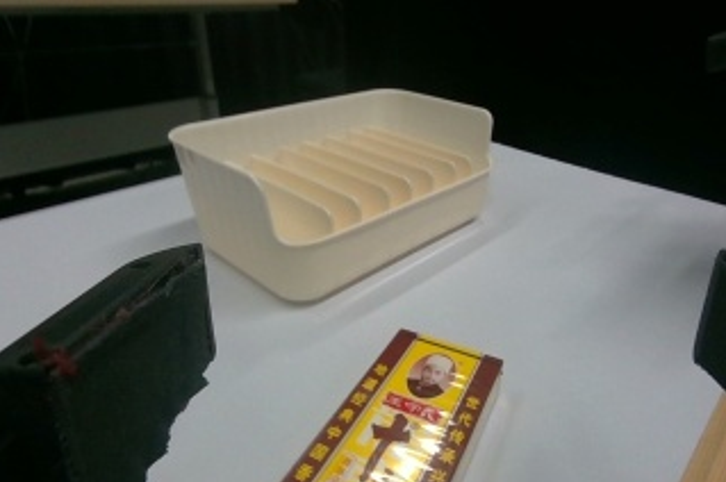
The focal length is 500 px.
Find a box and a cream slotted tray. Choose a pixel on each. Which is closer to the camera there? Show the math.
Box: pixel (378, 469), depth ≈ 19.5 cm
Cream slotted tray: pixel (287, 210), depth ≈ 33.6 cm
Comparison: 19.5 < 33.6
Answer: box
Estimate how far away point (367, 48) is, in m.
1.49
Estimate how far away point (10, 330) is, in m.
0.29
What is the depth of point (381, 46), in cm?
141.7
